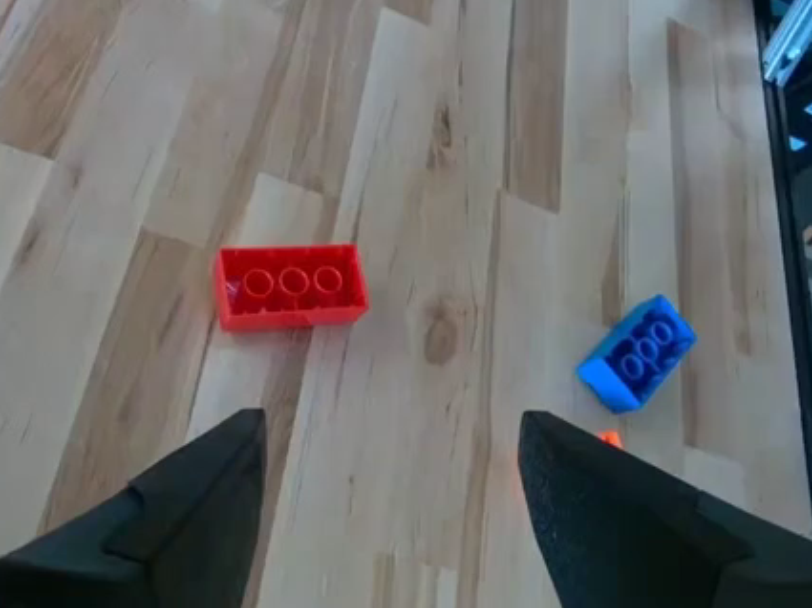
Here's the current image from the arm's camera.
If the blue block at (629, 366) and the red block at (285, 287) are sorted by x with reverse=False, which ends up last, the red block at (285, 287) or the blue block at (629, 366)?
The blue block.
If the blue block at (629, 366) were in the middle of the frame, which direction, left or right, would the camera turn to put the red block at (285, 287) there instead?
Left.
